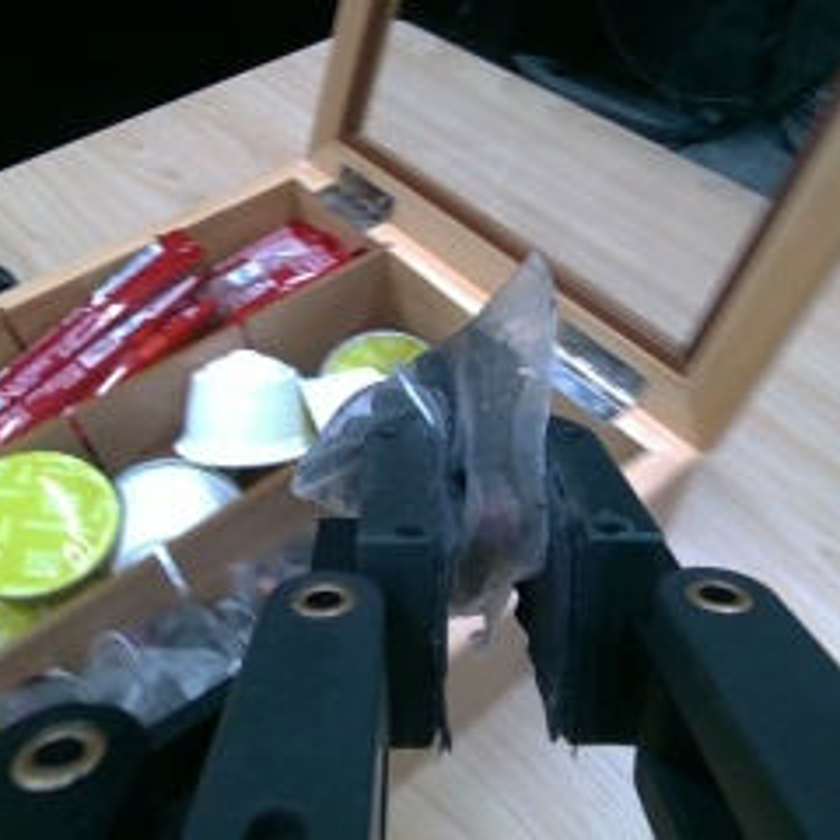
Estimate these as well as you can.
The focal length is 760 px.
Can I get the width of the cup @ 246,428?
Approx. 4.1 cm.
